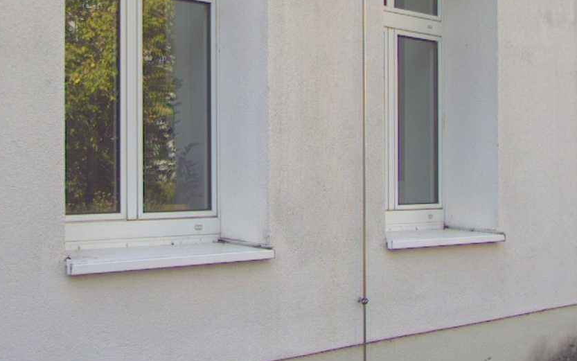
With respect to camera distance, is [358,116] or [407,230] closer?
[358,116]

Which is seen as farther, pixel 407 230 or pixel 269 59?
pixel 407 230

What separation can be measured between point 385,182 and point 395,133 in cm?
91

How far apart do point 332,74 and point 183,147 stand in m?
1.01

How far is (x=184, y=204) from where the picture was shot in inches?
158

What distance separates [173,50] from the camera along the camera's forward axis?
4176 mm

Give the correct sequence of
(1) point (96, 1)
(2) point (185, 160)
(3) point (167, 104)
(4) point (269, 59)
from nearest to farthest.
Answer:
(1) point (96, 1) → (4) point (269, 59) → (3) point (167, 104) → (2) point (185, 160)

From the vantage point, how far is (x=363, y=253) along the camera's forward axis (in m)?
4.01

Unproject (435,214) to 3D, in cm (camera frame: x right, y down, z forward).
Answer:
(102, 23, 524)

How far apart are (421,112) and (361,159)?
1602mm

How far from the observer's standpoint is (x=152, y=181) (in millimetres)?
3758

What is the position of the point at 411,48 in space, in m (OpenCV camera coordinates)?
(0.83, -0.90, 5.07)

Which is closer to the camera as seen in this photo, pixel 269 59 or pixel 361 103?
pixel 269 59

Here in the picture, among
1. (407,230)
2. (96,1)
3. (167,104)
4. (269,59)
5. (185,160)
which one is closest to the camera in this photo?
(96,1)

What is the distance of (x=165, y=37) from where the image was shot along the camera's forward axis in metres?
4.18

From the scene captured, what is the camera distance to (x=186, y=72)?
4.15 m

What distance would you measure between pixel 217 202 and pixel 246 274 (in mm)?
585

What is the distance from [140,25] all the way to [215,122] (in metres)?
0.68

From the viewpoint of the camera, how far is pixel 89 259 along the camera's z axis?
127 inches

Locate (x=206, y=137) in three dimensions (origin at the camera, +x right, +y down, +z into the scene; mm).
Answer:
(-451, -225, 3741)

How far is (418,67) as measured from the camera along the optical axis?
5.38 meters

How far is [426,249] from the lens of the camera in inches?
193

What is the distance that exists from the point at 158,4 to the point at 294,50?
0.75m
